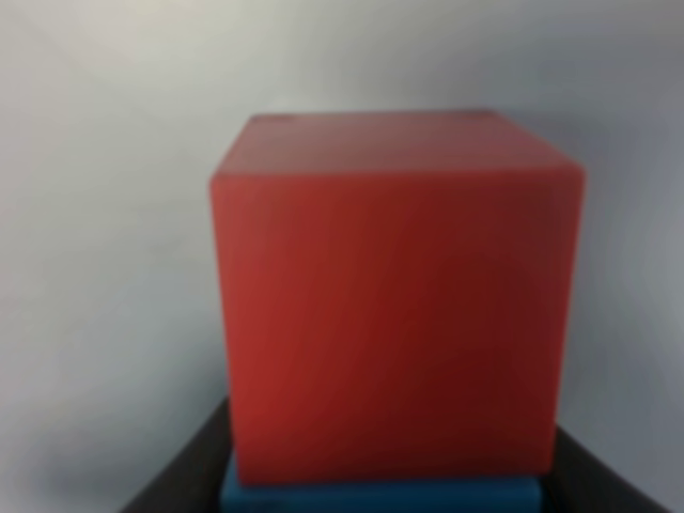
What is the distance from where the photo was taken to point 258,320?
0.08 m

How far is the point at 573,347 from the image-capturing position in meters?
0.13

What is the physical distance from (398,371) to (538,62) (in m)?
0.06

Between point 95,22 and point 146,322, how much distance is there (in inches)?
2.04

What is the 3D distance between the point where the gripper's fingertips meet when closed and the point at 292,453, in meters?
0.04

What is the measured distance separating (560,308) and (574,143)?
4.9 cm

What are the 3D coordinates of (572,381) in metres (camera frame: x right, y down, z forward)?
(0.047, 0.024, 0.131)

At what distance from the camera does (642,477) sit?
0.10 metres

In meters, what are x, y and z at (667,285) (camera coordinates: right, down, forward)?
(0.063, 0.005, 0.125)

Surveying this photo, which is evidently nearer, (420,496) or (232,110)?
(420,496)

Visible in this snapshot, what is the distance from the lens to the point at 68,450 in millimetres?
96

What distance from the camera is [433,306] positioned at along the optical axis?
0.08 meters

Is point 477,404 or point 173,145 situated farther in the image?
point 173,145

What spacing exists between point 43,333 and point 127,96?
0.05 m

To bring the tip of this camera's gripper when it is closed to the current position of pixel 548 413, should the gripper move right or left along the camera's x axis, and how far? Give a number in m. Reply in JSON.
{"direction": "right", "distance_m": 0.022}

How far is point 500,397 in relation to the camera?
0.268ft

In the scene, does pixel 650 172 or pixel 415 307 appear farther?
pixel 650 172

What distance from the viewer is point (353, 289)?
0.244 ft

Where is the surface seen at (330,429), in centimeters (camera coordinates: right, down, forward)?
(-0.1, 2.2, 8.3)

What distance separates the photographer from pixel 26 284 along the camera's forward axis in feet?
0.38

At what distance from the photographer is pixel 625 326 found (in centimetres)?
12.7

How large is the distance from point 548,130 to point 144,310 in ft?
0.26

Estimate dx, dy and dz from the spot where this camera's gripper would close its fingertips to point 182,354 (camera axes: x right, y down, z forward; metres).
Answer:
(-0.034, -0.013, 0.002)

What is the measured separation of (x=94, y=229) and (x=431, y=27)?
6.7 centimetres
